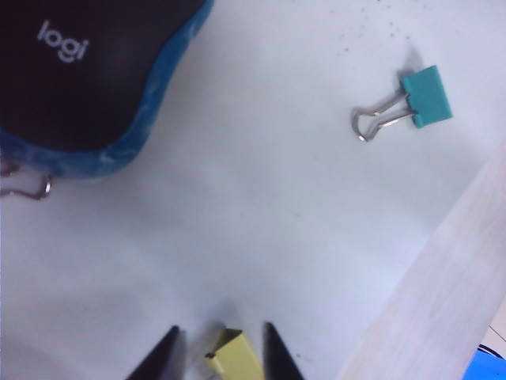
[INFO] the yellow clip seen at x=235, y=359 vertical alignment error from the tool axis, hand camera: Down by 0.043 m
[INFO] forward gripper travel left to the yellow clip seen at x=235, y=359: 0.024 m
